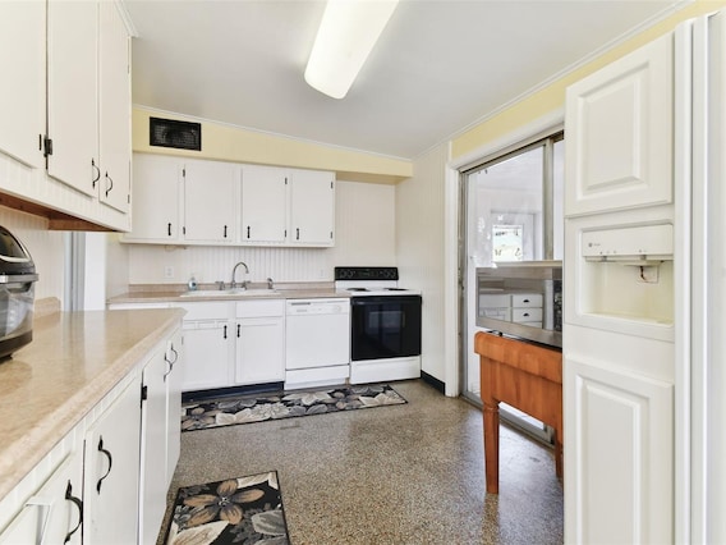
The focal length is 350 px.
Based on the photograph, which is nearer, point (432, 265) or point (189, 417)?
point (189, 417)

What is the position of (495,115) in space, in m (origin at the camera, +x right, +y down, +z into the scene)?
(0.99, -1.18, 2.63)

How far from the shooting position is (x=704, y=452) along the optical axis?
89 cm

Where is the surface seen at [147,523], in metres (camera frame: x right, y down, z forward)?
(-0.77, 0.90, 1.23)

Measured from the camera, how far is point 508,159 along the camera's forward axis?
2709 millimetres

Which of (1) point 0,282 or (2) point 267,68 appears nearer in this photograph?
(1) point 0,282

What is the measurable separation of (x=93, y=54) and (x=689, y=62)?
202 cm

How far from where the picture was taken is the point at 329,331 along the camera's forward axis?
11.2 feet

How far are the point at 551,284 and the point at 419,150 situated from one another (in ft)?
7.79

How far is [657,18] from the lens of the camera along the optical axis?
1.60m

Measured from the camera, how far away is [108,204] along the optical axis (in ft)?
5.15

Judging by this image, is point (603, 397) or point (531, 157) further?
point (531, 157)

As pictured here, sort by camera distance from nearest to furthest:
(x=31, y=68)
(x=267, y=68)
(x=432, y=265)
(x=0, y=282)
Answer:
(x=0, y=282) → (x=31, y=68) → (x=267, y=68) → (x=432, y=265)

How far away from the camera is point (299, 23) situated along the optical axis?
1.91 meters

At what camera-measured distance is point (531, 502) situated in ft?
5.91

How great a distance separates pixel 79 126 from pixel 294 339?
2.39 meters

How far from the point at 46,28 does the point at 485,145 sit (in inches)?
101

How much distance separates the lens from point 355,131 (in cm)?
322

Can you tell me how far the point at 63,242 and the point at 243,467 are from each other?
1.67 m

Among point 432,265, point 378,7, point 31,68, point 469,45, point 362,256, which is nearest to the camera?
point 31,68

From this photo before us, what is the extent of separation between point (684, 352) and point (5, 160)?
5.87 ft

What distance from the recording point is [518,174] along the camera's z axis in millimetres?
2677

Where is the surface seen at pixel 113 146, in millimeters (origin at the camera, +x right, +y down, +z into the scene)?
(-1169, -589, 1604)
